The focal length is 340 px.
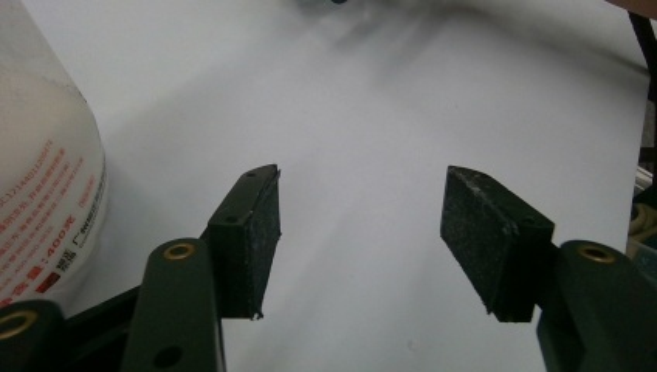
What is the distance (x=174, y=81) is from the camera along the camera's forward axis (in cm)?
21.2

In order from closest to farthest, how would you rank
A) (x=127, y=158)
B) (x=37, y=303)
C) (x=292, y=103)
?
1. (x=37, y=303)
2. (x=127, y=158)
3. (x=292, y=103)

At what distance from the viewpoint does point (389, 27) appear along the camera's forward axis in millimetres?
274

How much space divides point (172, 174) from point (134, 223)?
3.3 centimetres

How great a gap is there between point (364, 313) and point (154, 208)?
0.399 ft

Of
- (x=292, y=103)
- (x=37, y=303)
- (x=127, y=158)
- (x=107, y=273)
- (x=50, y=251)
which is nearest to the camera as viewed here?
(x=37, y=303)

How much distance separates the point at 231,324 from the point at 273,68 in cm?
16.4

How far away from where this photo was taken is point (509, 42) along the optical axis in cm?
29.2

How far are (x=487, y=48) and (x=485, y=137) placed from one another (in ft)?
0.311

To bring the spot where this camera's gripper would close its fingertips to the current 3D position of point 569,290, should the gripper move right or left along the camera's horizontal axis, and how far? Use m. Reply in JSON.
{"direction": "right", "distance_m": 0.034}

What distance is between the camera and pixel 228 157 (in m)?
0.195

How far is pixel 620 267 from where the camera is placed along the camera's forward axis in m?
0.063

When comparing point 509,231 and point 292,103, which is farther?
point 292,103

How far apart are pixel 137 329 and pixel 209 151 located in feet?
0.508

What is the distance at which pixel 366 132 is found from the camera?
222 millimetres

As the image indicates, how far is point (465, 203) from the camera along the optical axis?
0.091m

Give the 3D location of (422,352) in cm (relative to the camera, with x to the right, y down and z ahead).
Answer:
(4.7, 8.3, 16.8)

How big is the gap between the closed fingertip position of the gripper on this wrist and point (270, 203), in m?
0.032

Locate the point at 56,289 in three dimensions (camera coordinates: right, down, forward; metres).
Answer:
(-0.111, 0.042, 0.136)

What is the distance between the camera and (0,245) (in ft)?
0.336

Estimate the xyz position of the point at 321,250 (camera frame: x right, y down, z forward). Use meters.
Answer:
(-0.004, 0.034, 0.181)

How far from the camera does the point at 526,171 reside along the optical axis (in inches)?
9.20

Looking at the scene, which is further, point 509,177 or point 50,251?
point 509,177

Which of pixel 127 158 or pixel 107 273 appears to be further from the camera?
pixel 127 158

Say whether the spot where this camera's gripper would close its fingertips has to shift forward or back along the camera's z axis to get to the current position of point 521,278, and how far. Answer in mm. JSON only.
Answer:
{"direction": "back", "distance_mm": 38}

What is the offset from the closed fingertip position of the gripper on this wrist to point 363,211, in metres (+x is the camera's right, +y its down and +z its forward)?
(0.010, 0.013, 0.085)

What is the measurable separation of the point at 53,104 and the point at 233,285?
0.092 m
